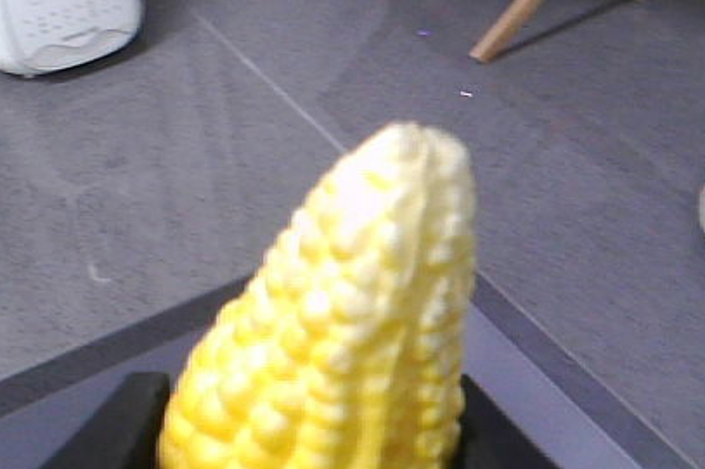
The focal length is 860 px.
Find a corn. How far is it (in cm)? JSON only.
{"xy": [307, 440], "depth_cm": 9.3}
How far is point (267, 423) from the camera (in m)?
0.094
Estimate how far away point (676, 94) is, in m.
0.933
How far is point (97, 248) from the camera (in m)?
0.807
